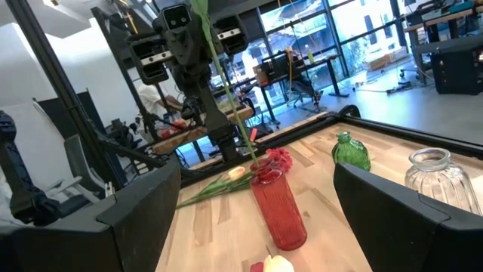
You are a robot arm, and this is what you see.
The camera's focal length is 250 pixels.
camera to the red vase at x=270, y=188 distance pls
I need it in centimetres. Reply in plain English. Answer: The red vase at x=270, y=188 is at a depth of 33.5 cm.
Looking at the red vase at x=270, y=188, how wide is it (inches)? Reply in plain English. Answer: The width across the red vase at x=270, y=188 works out to 1.9 in.
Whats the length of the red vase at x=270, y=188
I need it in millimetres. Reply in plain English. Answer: Physically, the red vase at x=270, y=188 is about 137 mm in length.
